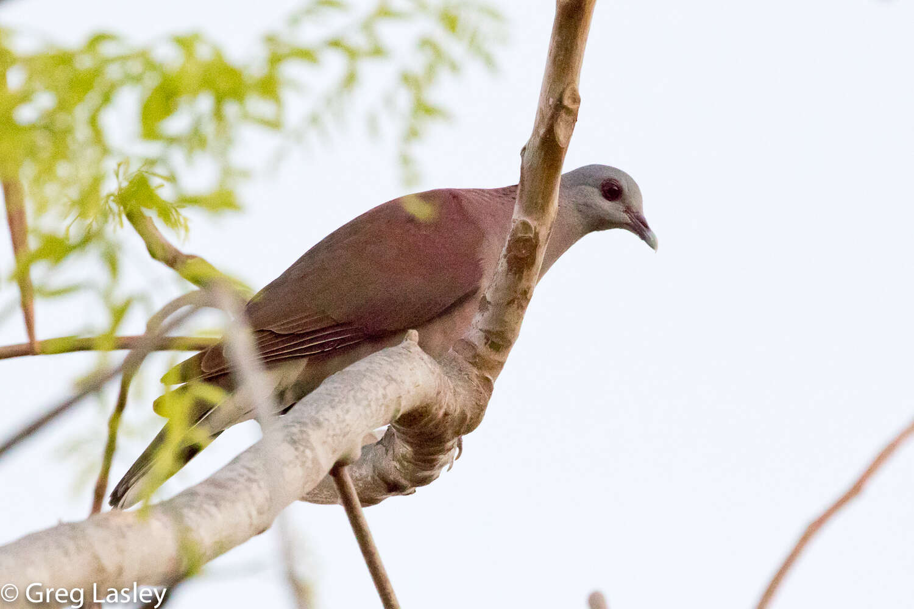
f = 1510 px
Which sits closer to the camera, pixel (155, 103) or the dove, in this frame? Reply in plain English. That would be pixel (155, 103).
Can you measure pixel (155, 103) to the dove @ (373, 299) in inches? Reply in plain English. Close to 12.0 inches.
Give me the range from the camera to pixel (359, 312). In inches, please. Reply in plain English. Close to 24.6 inches.
How far does pixel (92, 246) lie from the point of view of this shot in inches? Reply in plain English. Close to 13.1 inches.
What distance separates pixel (240, 488) from the camera in inches? Reply in plain English. The depth is 14.4 inches.
